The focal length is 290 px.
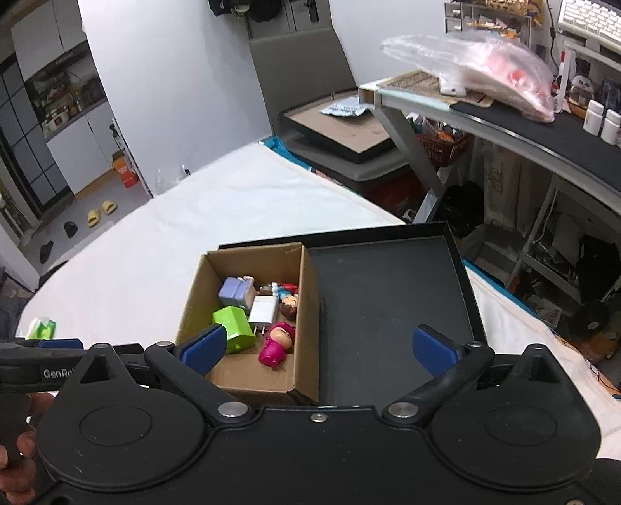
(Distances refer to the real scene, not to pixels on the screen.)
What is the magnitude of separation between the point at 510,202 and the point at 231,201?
668 millimetres

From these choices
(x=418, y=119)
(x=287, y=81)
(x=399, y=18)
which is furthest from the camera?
(x=287, y=81)

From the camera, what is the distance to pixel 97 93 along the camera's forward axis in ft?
5.871

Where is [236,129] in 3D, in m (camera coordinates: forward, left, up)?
(1.637, 0.516, 0.785)

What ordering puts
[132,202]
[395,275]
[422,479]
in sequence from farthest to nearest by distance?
[132,202] > [395,275] > [422,479]

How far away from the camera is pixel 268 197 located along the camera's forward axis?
62.4 centimetres

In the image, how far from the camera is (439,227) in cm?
44.9

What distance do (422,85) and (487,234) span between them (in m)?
0.663

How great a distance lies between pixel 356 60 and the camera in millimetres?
917

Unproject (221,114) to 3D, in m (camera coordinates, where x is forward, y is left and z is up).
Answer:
(1.522, 0.585, 0.846)

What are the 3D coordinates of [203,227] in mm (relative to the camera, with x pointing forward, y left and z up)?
(594, 251, 63)

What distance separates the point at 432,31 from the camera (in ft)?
2.016

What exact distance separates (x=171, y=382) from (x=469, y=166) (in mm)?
963

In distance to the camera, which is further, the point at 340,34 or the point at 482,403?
the point at 340,34

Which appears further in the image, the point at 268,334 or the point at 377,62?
the point at 377,62

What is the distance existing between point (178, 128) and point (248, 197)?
3.820ft

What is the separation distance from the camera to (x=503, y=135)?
29.1 centimetres

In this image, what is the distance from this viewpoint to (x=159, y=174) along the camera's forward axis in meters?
1.415

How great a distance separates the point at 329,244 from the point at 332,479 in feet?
1.466

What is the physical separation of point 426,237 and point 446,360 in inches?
15.73

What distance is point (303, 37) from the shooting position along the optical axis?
816 millimetres

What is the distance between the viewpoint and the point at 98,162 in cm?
201.3

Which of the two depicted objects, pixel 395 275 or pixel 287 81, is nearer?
pixel 395 275
